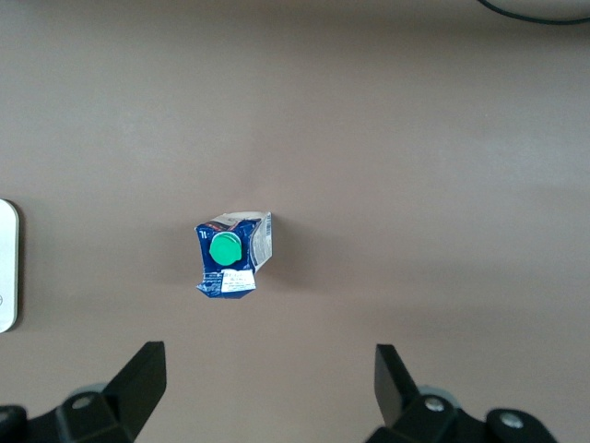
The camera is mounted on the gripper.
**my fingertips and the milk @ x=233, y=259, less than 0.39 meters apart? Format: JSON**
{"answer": true}

